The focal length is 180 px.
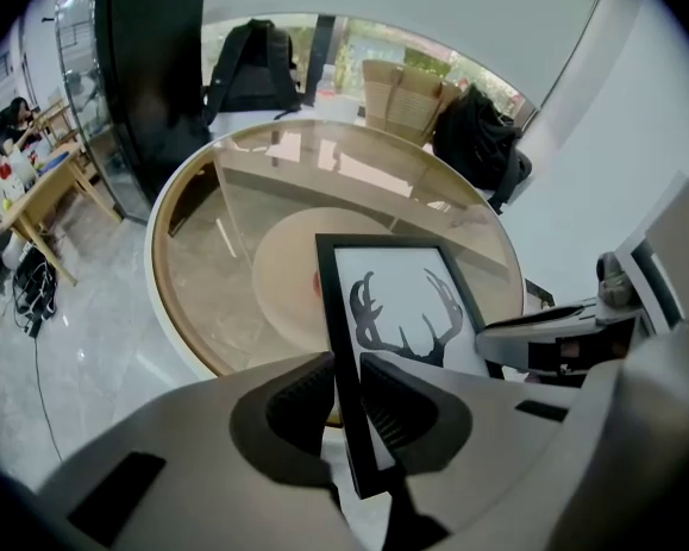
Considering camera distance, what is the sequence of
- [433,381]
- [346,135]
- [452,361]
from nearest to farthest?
[433,381] → [452,361] → [346,135]

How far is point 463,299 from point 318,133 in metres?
0.492

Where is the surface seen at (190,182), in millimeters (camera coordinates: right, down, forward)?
(-243, -145, 212)

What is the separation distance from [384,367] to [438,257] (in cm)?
12.0

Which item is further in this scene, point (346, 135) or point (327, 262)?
point (346, 135)

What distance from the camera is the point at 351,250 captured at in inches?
5.62

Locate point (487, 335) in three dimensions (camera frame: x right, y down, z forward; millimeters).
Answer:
(112, 48, 116)

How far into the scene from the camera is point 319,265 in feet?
0.445

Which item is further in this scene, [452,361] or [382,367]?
[452,361]

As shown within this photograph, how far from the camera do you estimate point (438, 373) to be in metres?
0.070

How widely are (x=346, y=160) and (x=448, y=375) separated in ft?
1.742

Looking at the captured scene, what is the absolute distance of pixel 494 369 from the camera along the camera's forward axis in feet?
0.420

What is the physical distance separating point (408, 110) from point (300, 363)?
723mm

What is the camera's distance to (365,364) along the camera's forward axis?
91mm

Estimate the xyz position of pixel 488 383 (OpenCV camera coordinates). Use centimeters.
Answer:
(5.7, 4.4, 5.4)

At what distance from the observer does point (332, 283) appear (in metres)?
0.131

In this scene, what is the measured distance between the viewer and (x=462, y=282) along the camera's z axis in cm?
15.2

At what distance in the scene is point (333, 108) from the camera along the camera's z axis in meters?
0.479

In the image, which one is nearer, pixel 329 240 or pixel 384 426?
pixel 384 426

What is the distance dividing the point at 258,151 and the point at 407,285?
416mm

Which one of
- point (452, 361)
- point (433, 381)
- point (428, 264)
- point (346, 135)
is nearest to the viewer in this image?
point (433, 381)

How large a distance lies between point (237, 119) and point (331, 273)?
81.4 cm

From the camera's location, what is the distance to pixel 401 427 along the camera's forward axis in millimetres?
67
